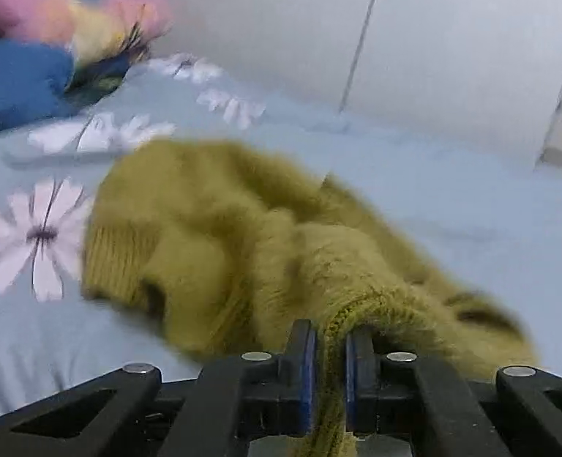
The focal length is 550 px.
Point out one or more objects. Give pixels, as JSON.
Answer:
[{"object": "olive-green knitted sweater", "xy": [252, 238]}]

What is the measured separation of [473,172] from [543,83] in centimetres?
79.0

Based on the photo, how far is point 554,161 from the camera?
1619mm

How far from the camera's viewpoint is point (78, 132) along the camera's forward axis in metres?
0.551

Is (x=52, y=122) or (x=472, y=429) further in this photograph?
(x=52, y=122)

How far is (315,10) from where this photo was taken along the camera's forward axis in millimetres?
1460

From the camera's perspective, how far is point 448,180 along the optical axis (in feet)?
2.719

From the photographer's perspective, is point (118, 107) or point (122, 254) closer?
point (122, 254)

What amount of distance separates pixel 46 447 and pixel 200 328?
223mm

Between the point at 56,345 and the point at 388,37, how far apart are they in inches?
55.89

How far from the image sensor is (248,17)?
4.845 ft

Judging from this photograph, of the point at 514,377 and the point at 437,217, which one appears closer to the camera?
the point at 514,377

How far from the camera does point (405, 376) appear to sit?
0.340 feet

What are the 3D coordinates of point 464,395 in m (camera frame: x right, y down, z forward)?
(0.031, 0.029, 0.087)

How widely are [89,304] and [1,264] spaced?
0.232ft

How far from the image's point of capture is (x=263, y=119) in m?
0.920

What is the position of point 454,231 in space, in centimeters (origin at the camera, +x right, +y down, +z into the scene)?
(19.4, 0.5, 59.1)

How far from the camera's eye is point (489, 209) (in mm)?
721
